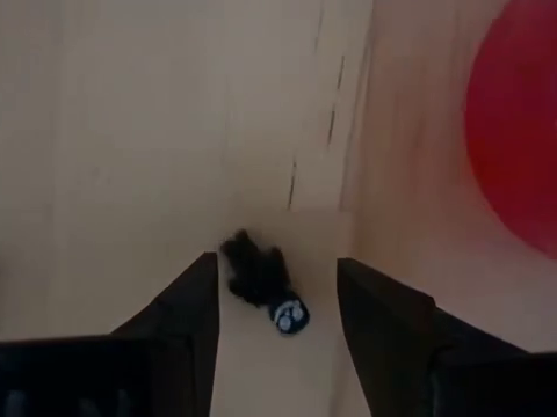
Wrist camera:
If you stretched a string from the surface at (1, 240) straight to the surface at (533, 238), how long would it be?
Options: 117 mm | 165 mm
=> 165 mm
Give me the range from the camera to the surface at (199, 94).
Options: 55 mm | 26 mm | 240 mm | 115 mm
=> 115 mm
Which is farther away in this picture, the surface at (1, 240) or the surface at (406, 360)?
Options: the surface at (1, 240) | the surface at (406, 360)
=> the surface at (1, 240)
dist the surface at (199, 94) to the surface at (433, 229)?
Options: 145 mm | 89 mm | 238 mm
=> 89 mm
